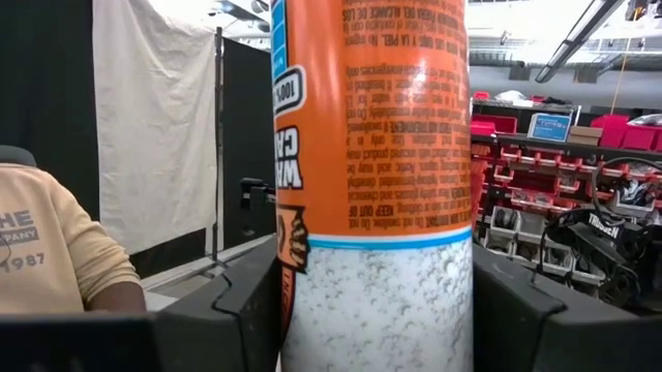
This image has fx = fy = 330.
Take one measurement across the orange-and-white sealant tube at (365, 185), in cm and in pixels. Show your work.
Physical size ≈ 4.3 cm
Edge pixels: (276, 188), (469, 183)
Size in pixels = √((469 - 276)² + (188 - 183)²) = 193 px
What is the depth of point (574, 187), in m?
1.865
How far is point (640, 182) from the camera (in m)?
1.706
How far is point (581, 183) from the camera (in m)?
1.851
